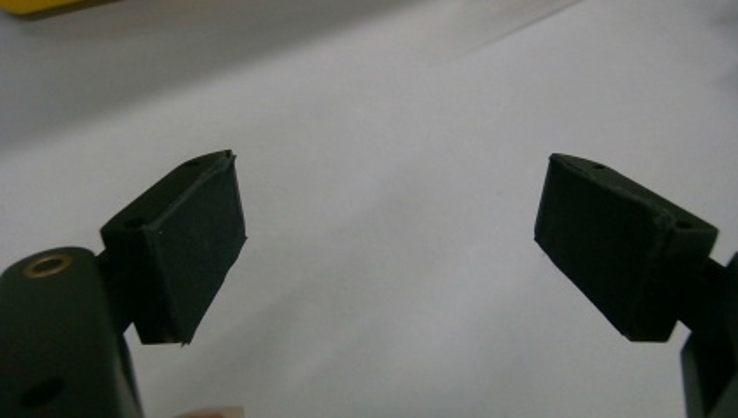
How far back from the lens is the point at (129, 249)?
6.6 cm

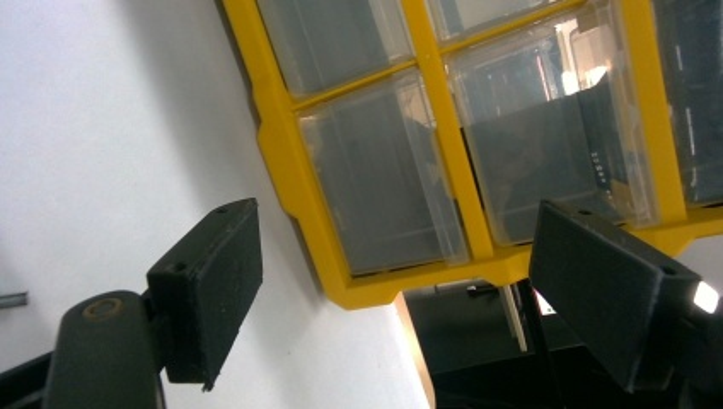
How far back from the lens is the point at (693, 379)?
6.4 cm

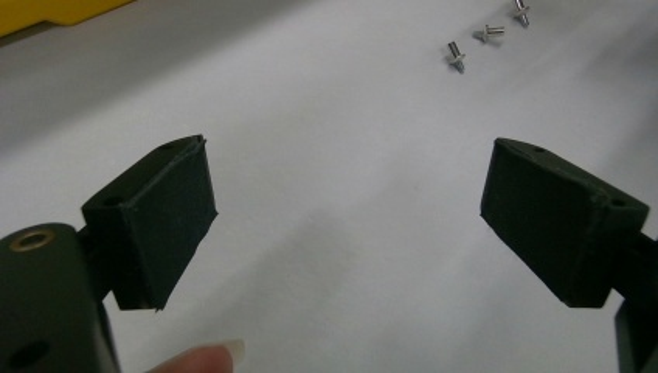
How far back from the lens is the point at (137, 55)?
18.8 cm

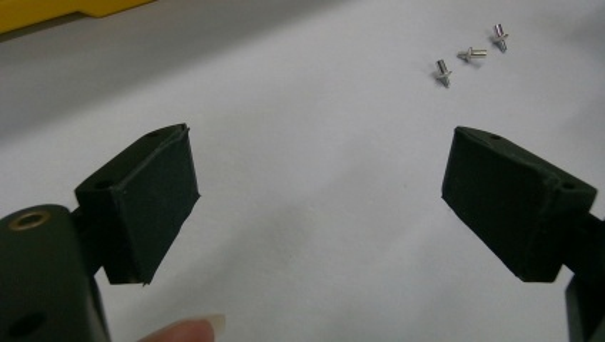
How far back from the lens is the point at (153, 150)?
7.8 cm

